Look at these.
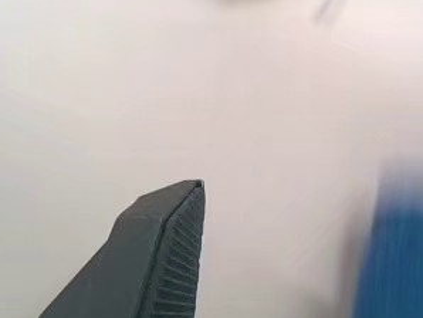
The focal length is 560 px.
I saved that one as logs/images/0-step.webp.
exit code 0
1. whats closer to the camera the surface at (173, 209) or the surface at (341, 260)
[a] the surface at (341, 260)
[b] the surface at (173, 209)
b
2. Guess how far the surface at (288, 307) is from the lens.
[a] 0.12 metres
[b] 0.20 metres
a
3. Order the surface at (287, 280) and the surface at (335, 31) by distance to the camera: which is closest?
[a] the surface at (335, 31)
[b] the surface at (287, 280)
b
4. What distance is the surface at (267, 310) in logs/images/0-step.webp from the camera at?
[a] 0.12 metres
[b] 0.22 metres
a
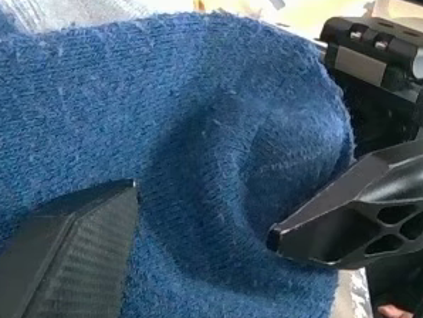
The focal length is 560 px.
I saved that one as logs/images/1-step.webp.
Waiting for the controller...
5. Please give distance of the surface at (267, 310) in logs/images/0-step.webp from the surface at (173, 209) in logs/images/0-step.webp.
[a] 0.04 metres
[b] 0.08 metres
a
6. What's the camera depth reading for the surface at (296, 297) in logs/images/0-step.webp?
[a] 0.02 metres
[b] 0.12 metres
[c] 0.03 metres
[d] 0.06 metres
b
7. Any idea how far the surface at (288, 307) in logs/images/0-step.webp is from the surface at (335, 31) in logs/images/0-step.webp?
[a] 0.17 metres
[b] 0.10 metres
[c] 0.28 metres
b
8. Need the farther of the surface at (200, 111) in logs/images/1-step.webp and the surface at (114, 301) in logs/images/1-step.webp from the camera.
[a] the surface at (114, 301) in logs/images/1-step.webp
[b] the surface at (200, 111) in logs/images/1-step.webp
b
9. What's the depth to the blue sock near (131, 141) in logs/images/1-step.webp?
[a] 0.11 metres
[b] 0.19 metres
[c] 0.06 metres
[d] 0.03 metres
a
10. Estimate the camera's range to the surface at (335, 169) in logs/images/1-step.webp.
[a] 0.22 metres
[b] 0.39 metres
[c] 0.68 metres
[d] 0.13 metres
d
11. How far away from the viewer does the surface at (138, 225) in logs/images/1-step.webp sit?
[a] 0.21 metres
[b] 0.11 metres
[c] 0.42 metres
b
